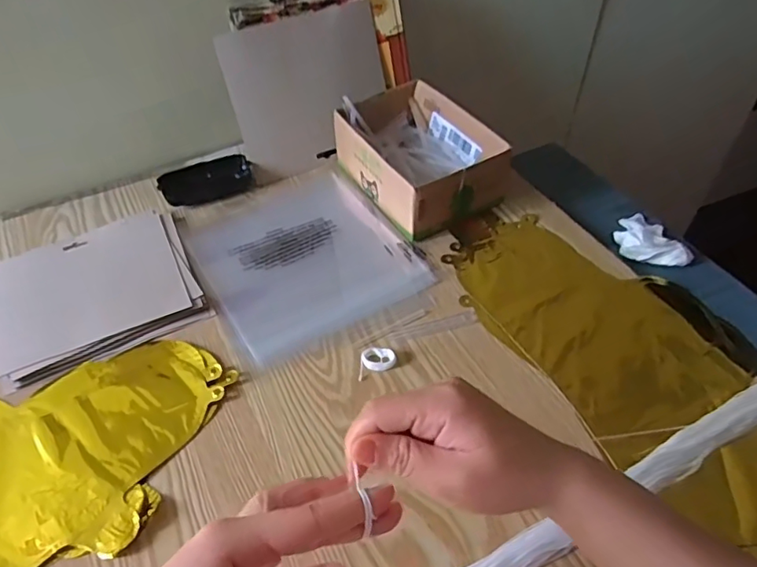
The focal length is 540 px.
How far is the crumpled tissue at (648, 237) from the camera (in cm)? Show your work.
Opposite edges: (619, 220), (691, 261)
Real span: about 8.8 cm
Span in the image = sqrt((691 - 619)^2 + (261 - 220)^2) = 83 px
Distance = focal length * real span / span in the image = 540 * 8.8 / 83 = 57.3 cm
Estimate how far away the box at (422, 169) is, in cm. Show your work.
Opposite edges: (344, 97), (463, 215)
Real span: about 19.7 cm
Span in the image = sqrt((463 - 344)^2 + (215 - 97)^2) = 168 px
Distance = focal length * real span / span in the image = 540 * 19.7 / 168 = 63.3 cm
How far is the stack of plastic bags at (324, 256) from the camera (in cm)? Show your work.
Opposite edges: (214, 308), (387, 220)
Real span: about 21.5 cm
Span in the image = sqrt((387 - 214)^2 + (308 - 220)^2) = 194 px
Distance = focal length * real span / span in the image = 540 * 21.5 / 194 = 59.8 cm
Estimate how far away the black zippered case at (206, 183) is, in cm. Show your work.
Opposite edges: (161, 194), (252, 170)
Real span: about 11.5 cm
Span in the image = sqrt((252 - 161)^2 + (194 - 170)^2) = 94 px
Distance = focal length * real span / span in the image = 540 * 11.5 / 94 = 66.1 cm
